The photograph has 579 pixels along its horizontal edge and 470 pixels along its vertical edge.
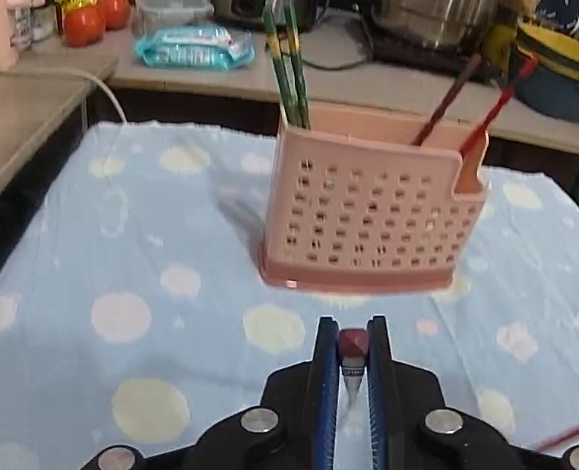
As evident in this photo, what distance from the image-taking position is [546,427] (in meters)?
0.310

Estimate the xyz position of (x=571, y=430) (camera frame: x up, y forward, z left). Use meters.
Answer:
(-0.165, 0.308, -0.223)

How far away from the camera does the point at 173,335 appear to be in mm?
346

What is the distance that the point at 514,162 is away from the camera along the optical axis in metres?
0.875

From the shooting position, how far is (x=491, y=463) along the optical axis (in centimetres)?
6.0

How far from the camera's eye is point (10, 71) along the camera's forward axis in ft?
1.921

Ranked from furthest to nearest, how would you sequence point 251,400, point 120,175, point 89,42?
point 89,42 → point 120,175 → point 251,400

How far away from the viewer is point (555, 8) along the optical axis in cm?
97.8

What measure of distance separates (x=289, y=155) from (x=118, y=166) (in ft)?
0.838

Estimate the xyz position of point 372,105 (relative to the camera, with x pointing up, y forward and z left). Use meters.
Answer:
(0.202, 0.702, -0.128)

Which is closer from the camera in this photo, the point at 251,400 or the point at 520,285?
the point at 251,400

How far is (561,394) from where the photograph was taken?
0.335 meters

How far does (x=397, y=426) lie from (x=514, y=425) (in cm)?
30.3

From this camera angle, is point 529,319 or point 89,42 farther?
point 89,42

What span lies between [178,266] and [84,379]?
0.440ft

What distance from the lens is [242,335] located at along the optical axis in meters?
0.356

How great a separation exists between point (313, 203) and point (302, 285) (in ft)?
0.274

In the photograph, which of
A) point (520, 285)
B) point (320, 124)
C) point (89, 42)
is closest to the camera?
point (320, 124)

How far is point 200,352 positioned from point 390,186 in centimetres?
19.1

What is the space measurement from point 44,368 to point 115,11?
78.1cm

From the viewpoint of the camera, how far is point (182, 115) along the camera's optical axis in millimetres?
740

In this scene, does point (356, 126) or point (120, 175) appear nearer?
point (356, 126)

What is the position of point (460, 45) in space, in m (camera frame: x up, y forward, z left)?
(0.392, 0.863, -0.346)
